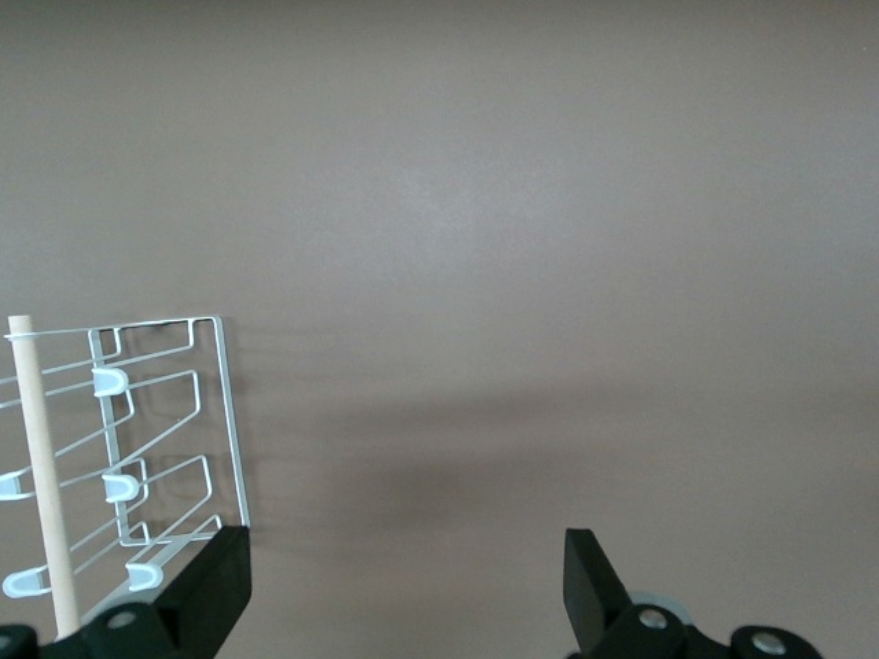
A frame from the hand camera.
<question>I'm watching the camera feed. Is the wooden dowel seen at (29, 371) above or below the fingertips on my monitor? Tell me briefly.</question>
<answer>In the frame, the wooden dowel seen at (29, 371) is above the fingertips.</answer>
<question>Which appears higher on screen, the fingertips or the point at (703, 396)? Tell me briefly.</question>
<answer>The point at (703, 396) is higher in the picture.</answer>
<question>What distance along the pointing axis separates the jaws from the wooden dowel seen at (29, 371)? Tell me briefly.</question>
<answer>Looks like 167 millimeters.</answer>
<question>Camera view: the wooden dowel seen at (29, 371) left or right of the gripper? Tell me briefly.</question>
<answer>The answer is left.</answer>
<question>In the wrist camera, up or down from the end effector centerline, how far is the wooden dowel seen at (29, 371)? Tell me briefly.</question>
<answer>Just 25 millimeters up.</answer>
